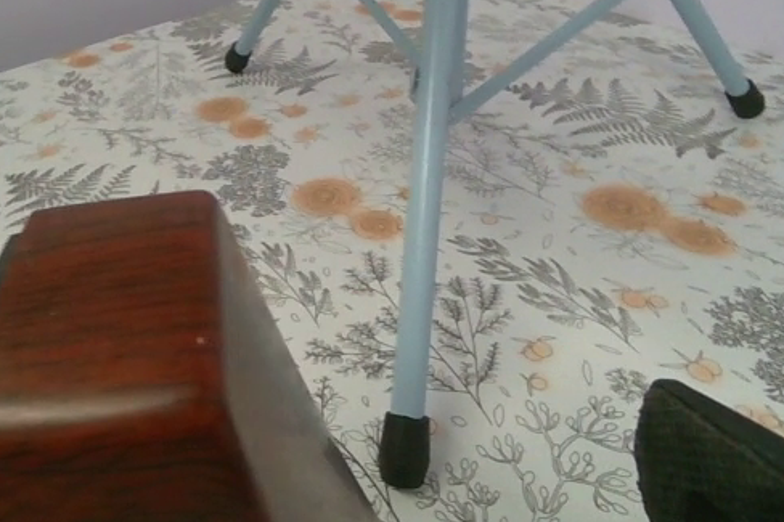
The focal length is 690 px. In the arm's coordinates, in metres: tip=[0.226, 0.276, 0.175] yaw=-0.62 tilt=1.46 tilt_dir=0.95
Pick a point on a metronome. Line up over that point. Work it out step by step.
Metronome: at (121, 387)
Going straight down, the gripper lands at: (304, 429)
Error right in the image: about -0.015 m
Error up in the image: about -0.020 m, ignoring height (the point only appears above the landing spot because of the viewpoint)
Image right, in the arm's axes = (cos(yaw), sin(yaw)) = (cos(-0.62), sin(-0.62)) = (0.814, -0.581)
Image up, in the arm's axes = (-sin(yaw), cos(yaw)) = (0.581, 0.814)
Move = error right * image right + error up * image up = -0.015 * (0.814, -0.581) + (-0.020) * (0.581, 0.814) = (-0.024, -0.008) m
Target = tip + move = (0.226, 0.276) + (-0.024, -0.008) = (0.202, 0.268) m
Distance to move = sqrt((-0.024)^2 + (-0.008)^2) = 0.025 m
Lined up already (within 0.02 m)? 0.025 >= 0.02, so no
